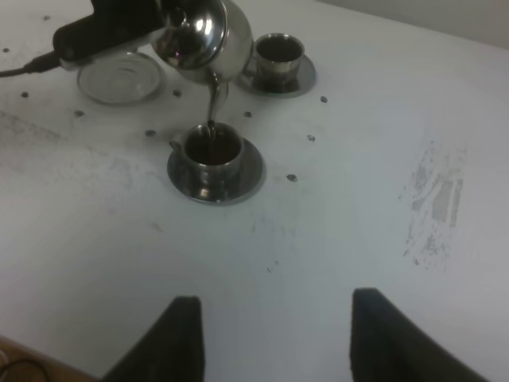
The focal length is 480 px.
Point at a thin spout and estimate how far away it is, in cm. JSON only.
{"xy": [215, 94], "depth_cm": 42.5}
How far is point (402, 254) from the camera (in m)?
0.429
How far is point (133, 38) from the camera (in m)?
0.366
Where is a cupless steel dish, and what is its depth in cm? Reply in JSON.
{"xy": [120, 79], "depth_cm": 56.1}
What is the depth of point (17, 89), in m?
0.546
